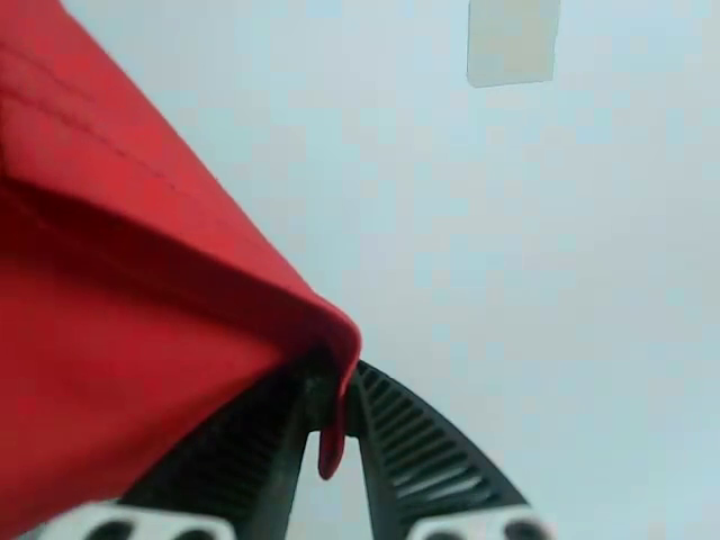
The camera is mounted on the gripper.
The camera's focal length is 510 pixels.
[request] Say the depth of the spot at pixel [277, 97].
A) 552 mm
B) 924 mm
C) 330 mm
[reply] C
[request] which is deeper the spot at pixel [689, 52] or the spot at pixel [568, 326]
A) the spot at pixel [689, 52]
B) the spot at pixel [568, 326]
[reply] B
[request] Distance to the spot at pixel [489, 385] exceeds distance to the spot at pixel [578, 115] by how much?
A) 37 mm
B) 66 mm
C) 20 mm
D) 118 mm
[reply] B
